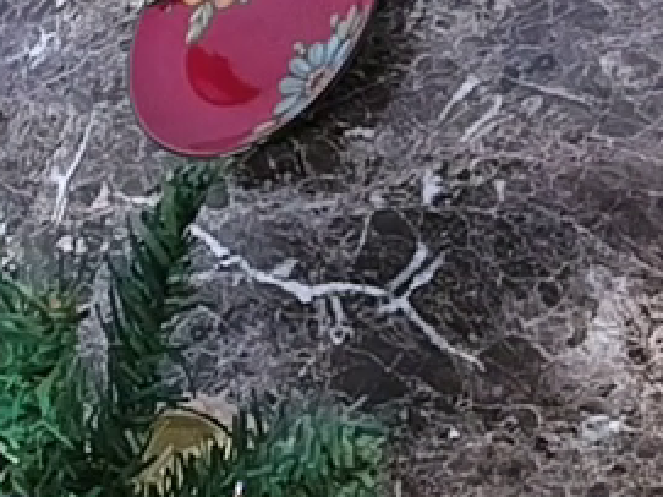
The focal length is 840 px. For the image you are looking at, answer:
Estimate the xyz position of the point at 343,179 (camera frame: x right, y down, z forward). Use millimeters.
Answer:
(5, -30, 366)

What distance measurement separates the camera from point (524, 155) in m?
0.322

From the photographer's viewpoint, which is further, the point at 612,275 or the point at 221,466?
the point at 612,275

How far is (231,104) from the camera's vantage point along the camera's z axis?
0.405 m

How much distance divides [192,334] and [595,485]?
19.7 centimetres

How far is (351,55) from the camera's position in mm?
358

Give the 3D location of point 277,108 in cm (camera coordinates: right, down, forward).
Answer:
(-2.5, -6.5, 38.7)

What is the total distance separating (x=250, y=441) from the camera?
0.615 ft

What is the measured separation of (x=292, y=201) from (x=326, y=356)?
7.4 cm

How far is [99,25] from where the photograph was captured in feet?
1.647

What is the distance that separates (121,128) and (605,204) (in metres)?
0.276

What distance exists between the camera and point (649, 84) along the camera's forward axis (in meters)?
0.299

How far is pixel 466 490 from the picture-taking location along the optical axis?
0.297 m

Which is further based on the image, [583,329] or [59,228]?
[59,228]

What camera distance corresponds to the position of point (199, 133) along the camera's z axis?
1.326ft

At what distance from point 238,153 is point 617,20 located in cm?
19.0

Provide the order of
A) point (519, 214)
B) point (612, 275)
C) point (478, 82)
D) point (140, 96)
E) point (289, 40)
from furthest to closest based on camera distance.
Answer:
point (140, 96) → point (289, 40) → point (478, 82) → point (519, 214) → point (612, 275)

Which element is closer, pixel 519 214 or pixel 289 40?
pixel 519 214

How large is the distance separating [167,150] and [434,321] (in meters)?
0.164

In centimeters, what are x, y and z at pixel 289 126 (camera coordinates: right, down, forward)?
(-2.0, -5.7, 39.0)

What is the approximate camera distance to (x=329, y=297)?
0.353 metres

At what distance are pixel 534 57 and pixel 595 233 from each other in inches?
3.20

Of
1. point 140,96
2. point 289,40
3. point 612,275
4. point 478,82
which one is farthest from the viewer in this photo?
point 140,96
